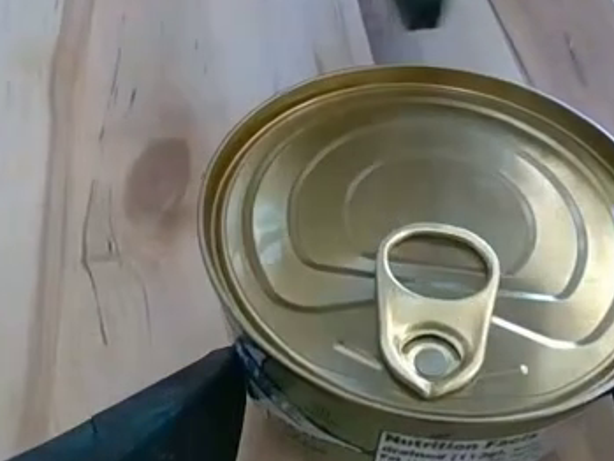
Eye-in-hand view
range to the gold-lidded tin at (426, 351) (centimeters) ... 8.8
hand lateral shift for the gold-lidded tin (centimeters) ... left 0.4
